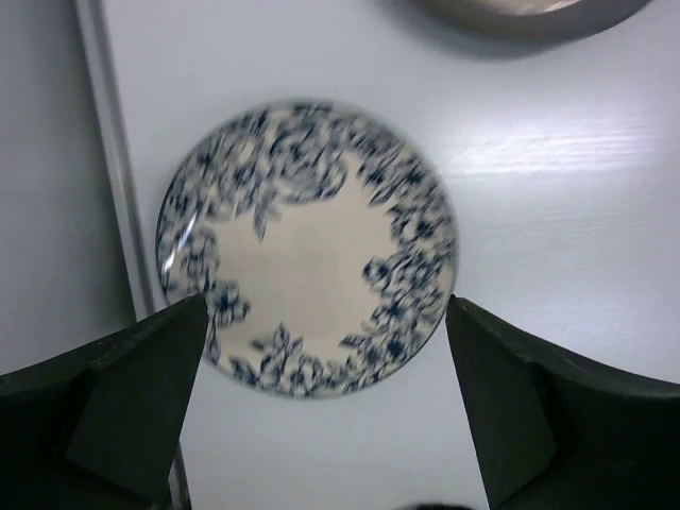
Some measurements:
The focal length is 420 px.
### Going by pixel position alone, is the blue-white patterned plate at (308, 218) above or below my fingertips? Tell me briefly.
The blue-white patterned plate at (308, 218) appears above the fingertips in the photo.

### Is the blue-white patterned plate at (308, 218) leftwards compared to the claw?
yes

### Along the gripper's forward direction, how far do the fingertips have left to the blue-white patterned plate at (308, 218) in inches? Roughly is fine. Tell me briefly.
Around 5 inches to go.

